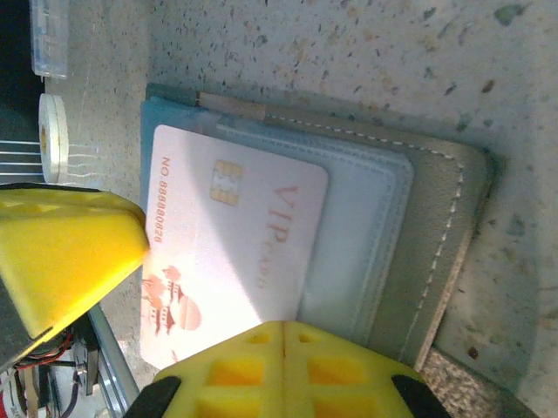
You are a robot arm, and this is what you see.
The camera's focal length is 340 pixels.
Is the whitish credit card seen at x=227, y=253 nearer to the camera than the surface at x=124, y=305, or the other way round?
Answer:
the whitish credit card seen at x=227, y=253
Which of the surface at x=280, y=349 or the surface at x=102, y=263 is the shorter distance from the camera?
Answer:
the surface at x=280, y=349
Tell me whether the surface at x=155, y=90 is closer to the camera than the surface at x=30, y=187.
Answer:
nope
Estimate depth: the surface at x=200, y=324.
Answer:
0.106m
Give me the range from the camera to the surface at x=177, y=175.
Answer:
0.100m
